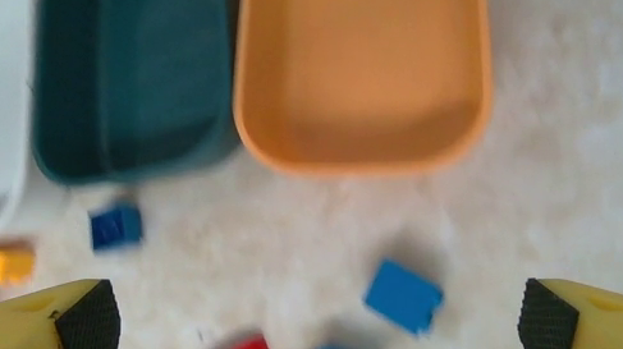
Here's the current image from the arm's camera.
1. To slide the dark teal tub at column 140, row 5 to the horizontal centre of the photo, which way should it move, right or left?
Right.
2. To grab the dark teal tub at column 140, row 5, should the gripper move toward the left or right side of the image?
Left.
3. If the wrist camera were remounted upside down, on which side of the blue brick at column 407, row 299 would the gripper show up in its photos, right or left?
Right.
